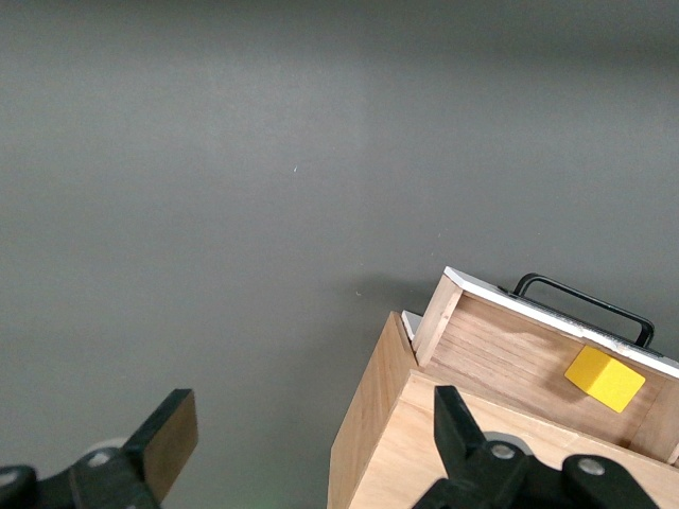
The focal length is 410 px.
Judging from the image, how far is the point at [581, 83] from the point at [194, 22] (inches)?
Around 21.2 in

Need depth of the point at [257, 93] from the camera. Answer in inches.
Around 22.6 in

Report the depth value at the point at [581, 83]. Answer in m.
Around 0.561 m

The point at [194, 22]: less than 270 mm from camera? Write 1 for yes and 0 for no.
0

